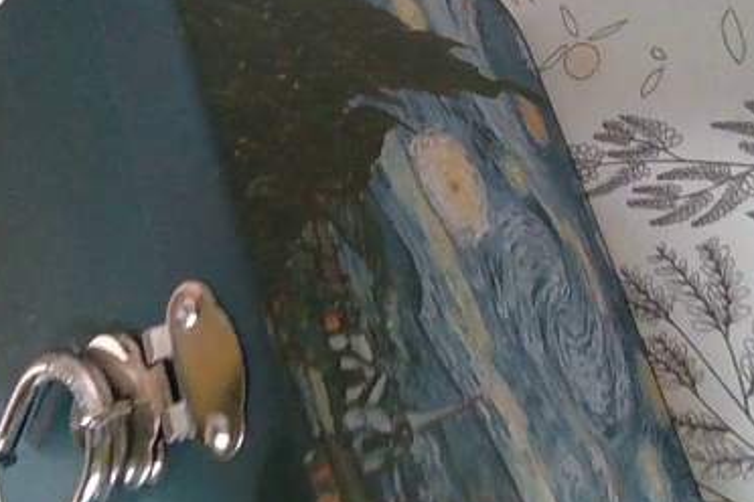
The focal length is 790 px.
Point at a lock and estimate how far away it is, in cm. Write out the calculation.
Position in the image: (171, 389)
Edge pixels: (74, 353), (157, 478)
Apparent span = √((157 − 74)² + (478 − 353)²) = 150 px
Actual span ≈ 2.2 cm
Distance from the camera = focal length × actual span ÷ apparent span = 790 × 2.2 ÷ 150 = 11.6 cm
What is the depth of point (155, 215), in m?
0.108
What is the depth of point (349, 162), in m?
0.121
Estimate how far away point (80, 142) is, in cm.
12.0
